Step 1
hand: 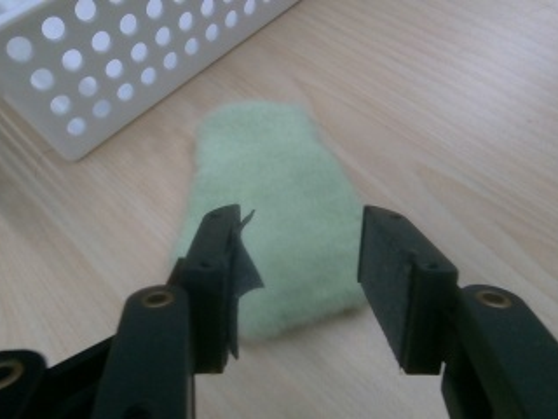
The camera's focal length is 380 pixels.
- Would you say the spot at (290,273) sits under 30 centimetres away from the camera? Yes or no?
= Yes
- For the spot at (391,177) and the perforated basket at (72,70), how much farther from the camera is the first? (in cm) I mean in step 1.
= 3.3
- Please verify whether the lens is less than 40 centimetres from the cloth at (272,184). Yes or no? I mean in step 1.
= Yes
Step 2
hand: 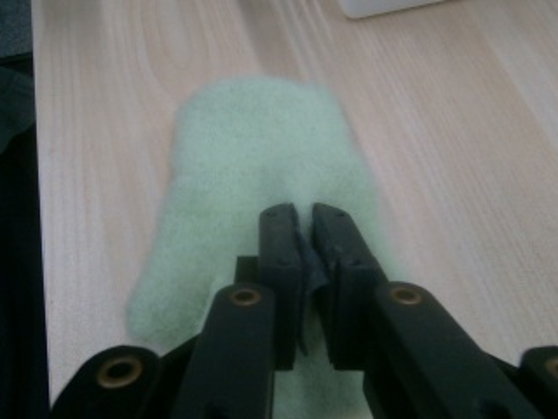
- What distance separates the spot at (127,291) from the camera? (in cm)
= 12.6
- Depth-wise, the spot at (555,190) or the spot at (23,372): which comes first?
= spot at (555,190)
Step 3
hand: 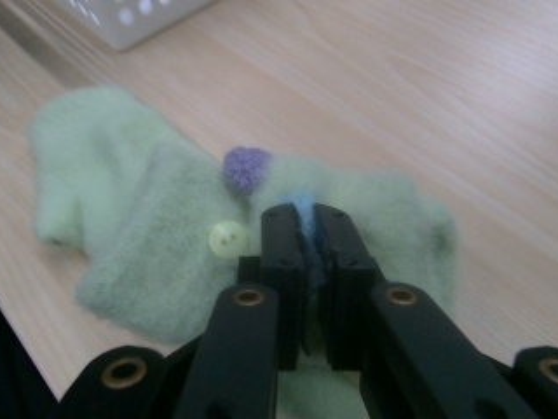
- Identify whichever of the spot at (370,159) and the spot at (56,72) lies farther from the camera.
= spot at (56,72)
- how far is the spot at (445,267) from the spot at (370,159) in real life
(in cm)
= 8.4
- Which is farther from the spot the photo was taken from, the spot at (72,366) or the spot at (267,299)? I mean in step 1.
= spot at (267,299)
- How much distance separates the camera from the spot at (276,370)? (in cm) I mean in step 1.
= 15.3
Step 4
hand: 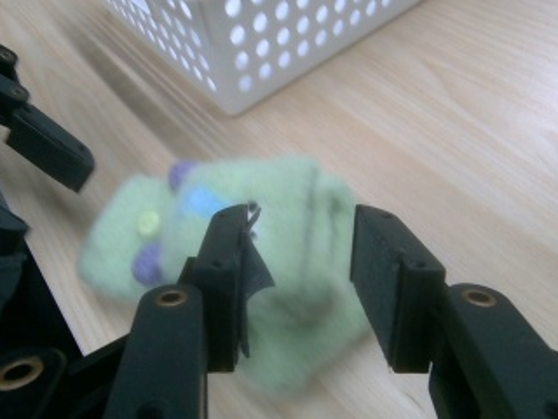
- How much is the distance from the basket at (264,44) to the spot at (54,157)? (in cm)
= 12.4
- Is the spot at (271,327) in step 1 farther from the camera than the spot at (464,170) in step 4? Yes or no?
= No
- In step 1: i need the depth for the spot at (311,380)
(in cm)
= 15.2
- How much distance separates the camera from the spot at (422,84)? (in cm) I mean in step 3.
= 23.5
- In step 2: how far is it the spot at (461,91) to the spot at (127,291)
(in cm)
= 14.9
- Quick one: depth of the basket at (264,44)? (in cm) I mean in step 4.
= 21.0
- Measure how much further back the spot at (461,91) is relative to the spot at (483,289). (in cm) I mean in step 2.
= 2.9
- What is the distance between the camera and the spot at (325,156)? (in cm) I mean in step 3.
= 20.6
